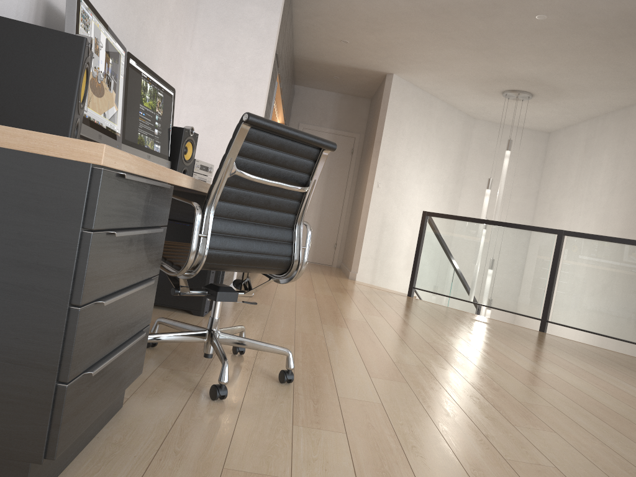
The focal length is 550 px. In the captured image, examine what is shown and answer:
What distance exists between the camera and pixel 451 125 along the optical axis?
8.24 metres

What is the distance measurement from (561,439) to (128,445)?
163cm

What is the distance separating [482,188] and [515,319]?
2.16 m

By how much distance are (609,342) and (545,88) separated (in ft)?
9.95

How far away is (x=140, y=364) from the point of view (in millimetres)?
1657

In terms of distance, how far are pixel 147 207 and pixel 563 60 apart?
5.32 meters

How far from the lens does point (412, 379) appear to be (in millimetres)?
2672

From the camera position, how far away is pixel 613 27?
4.61 meters

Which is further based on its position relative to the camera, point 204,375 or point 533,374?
point 533,374

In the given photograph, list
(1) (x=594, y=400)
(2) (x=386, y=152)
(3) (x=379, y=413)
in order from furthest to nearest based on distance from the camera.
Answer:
(2) (x=386, y=152), (1) (x=594, y=400), (3) (x=379, y=413)

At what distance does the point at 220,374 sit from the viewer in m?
1.90

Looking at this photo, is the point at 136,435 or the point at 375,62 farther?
the point at 375,62

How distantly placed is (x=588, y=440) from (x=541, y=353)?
6.50 ft

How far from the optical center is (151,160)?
9.49ft

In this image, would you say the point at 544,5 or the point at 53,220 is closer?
the point at 53,220

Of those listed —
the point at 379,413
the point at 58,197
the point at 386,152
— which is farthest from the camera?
the point at 386,152

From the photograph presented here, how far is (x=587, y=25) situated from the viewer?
183 inches

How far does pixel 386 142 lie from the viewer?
7148 mm

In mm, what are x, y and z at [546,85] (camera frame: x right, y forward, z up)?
(2664, 6428, 1787)

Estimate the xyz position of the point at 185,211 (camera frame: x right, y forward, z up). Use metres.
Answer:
(-0.83, 3.44, 0.17)

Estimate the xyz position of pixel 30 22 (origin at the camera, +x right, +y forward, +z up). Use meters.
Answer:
(-0.95, 1.83, 0.72)

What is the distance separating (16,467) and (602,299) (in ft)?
16.5

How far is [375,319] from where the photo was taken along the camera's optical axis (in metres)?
4.28
